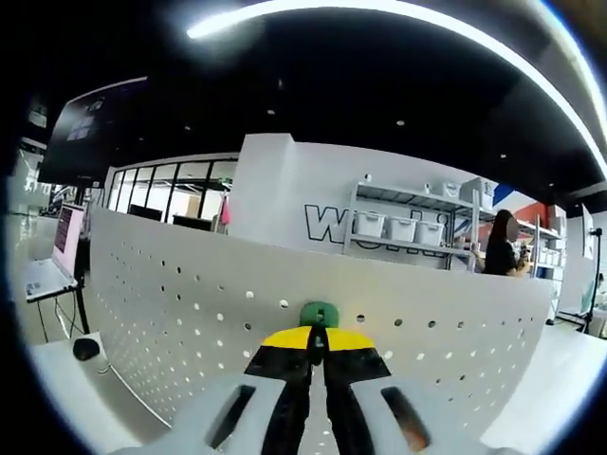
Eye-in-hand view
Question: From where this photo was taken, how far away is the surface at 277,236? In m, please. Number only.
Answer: 2.67

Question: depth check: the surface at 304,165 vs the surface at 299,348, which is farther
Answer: surface at 304,165

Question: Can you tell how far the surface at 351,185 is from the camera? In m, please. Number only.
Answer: 2.62

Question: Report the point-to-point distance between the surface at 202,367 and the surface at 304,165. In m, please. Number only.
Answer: 2.82

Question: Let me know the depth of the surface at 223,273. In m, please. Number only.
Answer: 0.14

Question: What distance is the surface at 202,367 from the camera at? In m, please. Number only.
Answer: 0.14

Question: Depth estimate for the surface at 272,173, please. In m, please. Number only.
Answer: 2.57

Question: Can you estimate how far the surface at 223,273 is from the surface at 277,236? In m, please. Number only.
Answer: 2.57

